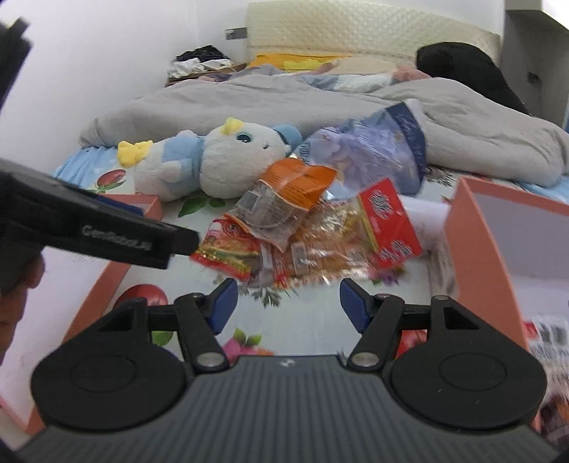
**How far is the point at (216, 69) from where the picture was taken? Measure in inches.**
approx. 57 in

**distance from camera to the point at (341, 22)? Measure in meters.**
approx. 1.33 m

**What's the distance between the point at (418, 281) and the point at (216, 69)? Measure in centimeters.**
approx. 169 cm

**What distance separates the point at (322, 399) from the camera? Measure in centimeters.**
approx. 4 cm

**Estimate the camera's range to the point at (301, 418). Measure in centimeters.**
approx. 4 cm

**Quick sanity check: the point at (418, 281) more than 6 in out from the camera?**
yes

